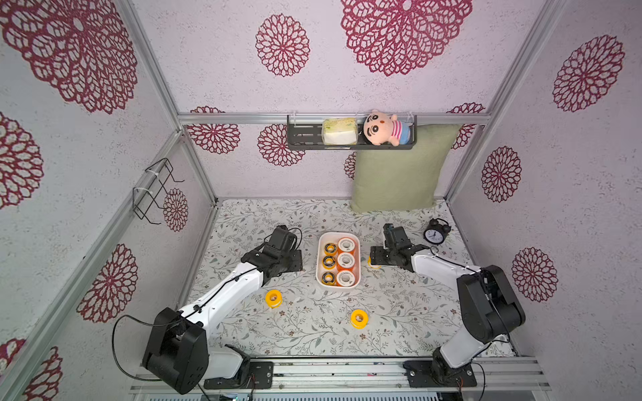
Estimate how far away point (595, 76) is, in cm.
61.4
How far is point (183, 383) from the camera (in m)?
0.415
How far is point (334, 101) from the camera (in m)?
0.931
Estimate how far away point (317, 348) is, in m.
0.810
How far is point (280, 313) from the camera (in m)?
0.879
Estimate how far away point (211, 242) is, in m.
1.088
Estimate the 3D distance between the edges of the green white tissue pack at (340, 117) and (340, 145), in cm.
10.4
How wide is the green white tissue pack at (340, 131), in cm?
13.2
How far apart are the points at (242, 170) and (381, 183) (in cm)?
62.9
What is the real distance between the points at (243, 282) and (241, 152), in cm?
72.2
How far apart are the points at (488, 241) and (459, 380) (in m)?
0.539
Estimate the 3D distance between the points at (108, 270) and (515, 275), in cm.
126.5
